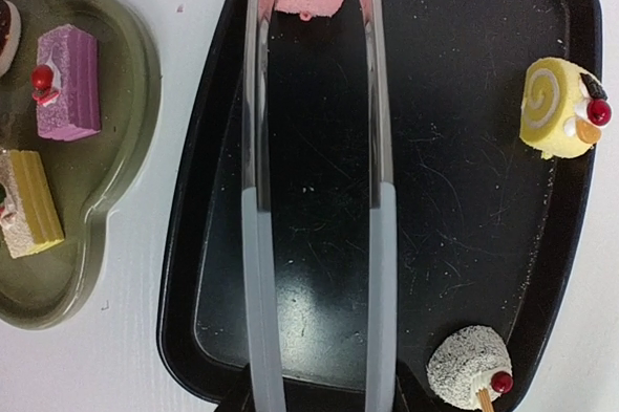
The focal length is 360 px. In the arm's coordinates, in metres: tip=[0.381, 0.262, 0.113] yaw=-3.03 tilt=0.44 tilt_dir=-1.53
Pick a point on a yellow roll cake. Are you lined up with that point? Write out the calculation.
Yellow roll cake: at (564, 108)
Spot straight below the gripper: (320, 281)
Offset right in the image ~ 0.132 m
Offset up in the image ~ 0.095 m
Image right, in the arm's axes = (cos(yaw), sin(yaw)) = (cos(-3.03), sin(-3.03)) = (-0.994, -0.111)
Image up, in the arm's axes = (-sin(yaw), cos(yaw)) = (0.111, -0.994)
Move = offset right * image right + offset up * image up = 0.132 * (-0.994, -0.111) + 0.095 * (0.111, -0.994) = (-0.121, -0.109) m
Target = tip + move = (0.381, 0.262) + (-0.121, -0.109) = (0.260, 0.153) m
Distance to move = sqrt((-0.121)**2 + (-0.109)**2) = 0.163 m
Lined up (within 0.02 m)? 0.163 >= 0.02, so no
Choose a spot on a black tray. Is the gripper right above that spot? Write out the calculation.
Black tray: at (490, 215)
Spot straight below the gripper: (320, 281)
Offset right in the image ~ 0.107 m
Offset up in the image ~ 0.035 m
Image right, in the arm's axes = (cos(yaw), sin(yaw)) = (cos(-3.03), sin(-3.03)) = (-0.994, -0.111)
Image up, in the arm's axes = (-sin(yaw), cos(yaw)) = (0.111, -0.994)
Move = offset right * image right + offset up * image up = 0.107 * (-0.994, -0.111) + 0.035 * (0.111, -0.994) = (-0.102, -0.047) m
Target = tip + move = (0.381, 0.262) + (-0.102, -0.047) = (0.279, 0.215) m
Distance to move = sqrt((-0.102)**2 + (-0.047)**2) = 0.112 m
Lined up (within 0.02 m)? 0.112 >= 0.02, so no
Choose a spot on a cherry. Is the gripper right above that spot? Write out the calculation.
Cherry: at (598, 108)
Spot straight below the gripper: (320, 281)
Offset right in the image ~ 0.147 m
Offset up in the image ~ 0.094 m
Image right, in the arm's axes = (cos(yaw), sin(yaw)) = (cos(-3.03), sin(-3.03)) = (-0.994, -0.111)
Image up, in the arm's axes = (-sin(yaw), cos(yaw)) = (0.111, -0.994)
Move = offset right * image right + offset up * image up = 0.147 * (-0.994, -0.111) + 0.094 * (0.111, -0.994) = (-0.136, -0.110) m
Target = tip + move = (0.381, 0.262) + (-0.136, -0.110) = (0.245, 0.152) m
Distance to move = sqrt((-0.136)**2 + (-0.110)**2) = 0.175 m
Lined up (within 0.02 m)? 0.175 >= 0.02, so no
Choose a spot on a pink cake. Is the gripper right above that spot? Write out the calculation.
Pink cake: at (66, 71)
Spot straight below the gripper: (320, 281)
Offset right in the image ~ -0.143 m
Offset up in the image ~ 0.124 m
Image right, in the arm's axes = (cos(yaw), sin(yaw)) = (cos(-3.03), sin(-3.03)) = (-0.994, -0.111)
Image up, in the arm's axes = (-sin(yaw), cos(yaw)) = (0.111, -0.994)
Move = offset right * image right + offset up * image up = -0.143 * (-0.994, -0.111) + 0.124 * (0.111, -0.994) = (0.156, -0.107) m
Target = tip + move = (0.381, 0.262) + (0.156, -0.107) = (0.537, 0.155) m
Distance to move = sqrt(0.156**2 + (-0.107)**2) = 0.189 m
Lined up (within 0.02 m)? 0.189 >= 0.02, so no
